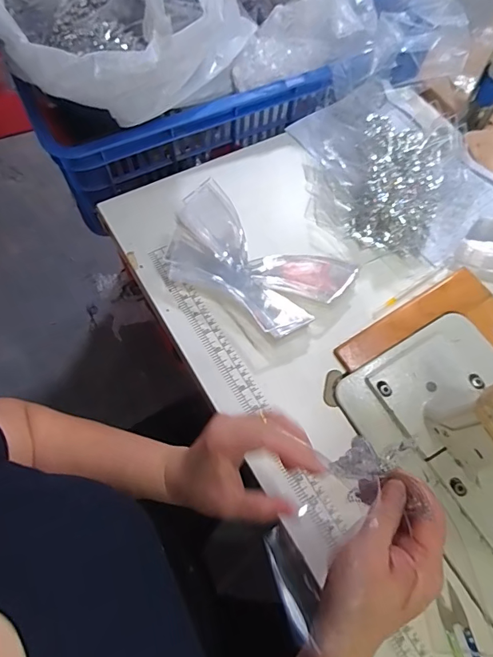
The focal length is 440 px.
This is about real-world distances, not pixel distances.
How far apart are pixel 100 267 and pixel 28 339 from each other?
0.302 meters

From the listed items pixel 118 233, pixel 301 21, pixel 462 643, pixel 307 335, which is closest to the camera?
pixel 462 643

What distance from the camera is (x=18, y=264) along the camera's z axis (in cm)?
135.5

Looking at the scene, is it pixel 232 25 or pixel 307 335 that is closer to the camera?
pixel 307 335

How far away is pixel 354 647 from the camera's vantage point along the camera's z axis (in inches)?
10.95

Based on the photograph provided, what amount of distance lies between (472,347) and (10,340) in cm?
120.5

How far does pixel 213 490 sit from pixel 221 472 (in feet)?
0.051

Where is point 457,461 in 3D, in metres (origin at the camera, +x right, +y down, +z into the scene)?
(0.203, 0.129, 0.422)

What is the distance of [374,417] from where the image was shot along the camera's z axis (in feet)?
1.496

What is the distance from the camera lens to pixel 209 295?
1.661ft

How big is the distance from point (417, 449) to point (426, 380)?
0.073 meters

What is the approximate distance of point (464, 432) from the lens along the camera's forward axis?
16.92 inches

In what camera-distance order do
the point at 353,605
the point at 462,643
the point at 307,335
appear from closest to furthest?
the point at 353,605 < the point at 462,643 < the point at 307,335

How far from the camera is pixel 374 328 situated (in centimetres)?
49.7

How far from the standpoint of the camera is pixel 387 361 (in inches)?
18.75

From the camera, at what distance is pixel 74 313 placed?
1310 mm

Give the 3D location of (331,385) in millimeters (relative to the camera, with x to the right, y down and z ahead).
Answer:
(92, 62, 476)

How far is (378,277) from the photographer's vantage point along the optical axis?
0.538m

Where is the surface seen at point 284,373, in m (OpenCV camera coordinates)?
(0.041, 0.049, 0.477)

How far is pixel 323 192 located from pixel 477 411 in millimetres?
354

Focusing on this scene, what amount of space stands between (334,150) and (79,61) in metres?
0.337

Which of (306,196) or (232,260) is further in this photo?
(306,196)

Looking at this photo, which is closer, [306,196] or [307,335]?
[307,335]
